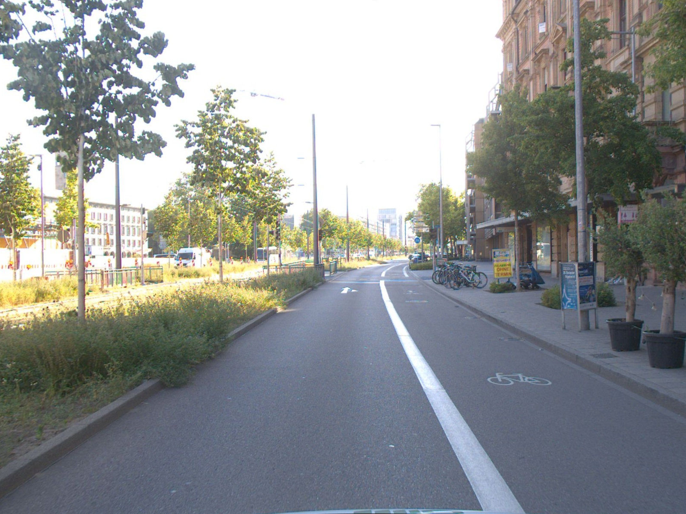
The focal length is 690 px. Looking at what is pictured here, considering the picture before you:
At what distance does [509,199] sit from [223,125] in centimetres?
1260

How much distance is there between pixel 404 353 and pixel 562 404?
412 centimetres

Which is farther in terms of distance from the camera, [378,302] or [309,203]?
[309,203]

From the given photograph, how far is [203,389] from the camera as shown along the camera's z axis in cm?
801

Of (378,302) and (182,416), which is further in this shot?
(378,302)

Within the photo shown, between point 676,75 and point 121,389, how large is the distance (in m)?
8.37

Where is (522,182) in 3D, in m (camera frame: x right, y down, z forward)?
(7.06, -2.78, 26.90)

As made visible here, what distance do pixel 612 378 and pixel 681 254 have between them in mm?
1737

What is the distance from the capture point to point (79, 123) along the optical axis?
30.6ft

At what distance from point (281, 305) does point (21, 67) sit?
10.5 m

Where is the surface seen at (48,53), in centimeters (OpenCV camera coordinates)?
(-377, -249, 904)

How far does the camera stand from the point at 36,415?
20.8ft

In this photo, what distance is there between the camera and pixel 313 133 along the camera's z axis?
42.9 m

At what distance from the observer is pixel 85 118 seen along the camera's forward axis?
30.9ft

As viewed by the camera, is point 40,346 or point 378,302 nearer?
point 40,346

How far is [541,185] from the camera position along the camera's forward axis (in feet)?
92.2

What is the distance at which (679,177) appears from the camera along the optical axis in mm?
22662

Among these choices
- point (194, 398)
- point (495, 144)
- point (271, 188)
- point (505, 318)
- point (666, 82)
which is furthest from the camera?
point (271, 188)

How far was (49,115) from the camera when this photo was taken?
9.72 meters

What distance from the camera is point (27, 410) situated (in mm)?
6509

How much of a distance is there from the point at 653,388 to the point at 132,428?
5.56 meters

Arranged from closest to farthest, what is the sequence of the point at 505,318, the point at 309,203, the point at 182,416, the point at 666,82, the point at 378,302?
the point at 182,416, the point at 666,82, the point at 505,318, the point at 378,302, the point at 309,203

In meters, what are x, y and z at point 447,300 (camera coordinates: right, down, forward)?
(3.60, 1.45, 23.73)
